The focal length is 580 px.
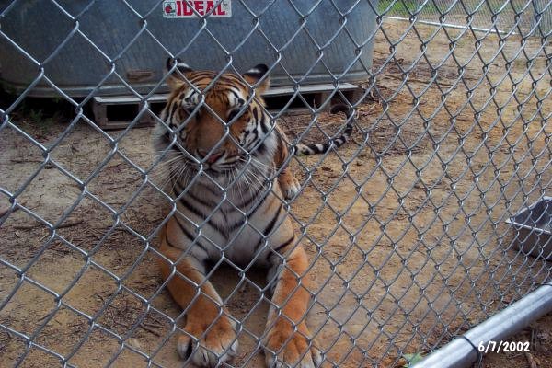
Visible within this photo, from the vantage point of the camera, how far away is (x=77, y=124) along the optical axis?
376 cm

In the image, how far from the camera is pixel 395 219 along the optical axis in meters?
2.72

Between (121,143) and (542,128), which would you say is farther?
(121,143)

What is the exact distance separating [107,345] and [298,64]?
244 cm

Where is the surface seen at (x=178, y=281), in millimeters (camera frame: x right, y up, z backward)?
(-345, -342, -2059)

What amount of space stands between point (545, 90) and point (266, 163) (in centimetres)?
339

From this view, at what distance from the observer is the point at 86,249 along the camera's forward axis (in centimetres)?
245

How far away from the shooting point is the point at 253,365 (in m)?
1.76

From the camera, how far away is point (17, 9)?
10.8ft

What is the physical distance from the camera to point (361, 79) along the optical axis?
419cm

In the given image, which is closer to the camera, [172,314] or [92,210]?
[172,314]

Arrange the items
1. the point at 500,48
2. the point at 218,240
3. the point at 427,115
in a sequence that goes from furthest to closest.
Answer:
the point at 427,115 → the point at 218,240 → the point at 500,48

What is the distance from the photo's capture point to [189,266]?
2.12 metres

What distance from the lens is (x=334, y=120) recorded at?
405 centimetres

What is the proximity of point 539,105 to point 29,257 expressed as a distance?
201cm

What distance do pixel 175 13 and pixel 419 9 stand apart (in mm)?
2194

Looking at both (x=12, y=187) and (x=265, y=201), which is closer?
(x=265, y=201)

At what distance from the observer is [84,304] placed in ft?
6.68

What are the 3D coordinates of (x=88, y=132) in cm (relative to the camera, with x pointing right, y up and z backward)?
(-117, 32, -364)

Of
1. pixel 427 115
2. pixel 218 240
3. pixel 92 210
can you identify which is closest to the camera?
pixel 218 240

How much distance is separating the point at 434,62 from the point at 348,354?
4.51 meters

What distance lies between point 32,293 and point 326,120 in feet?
8.02

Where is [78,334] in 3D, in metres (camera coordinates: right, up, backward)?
(-0.64, -0.49, -1.88)
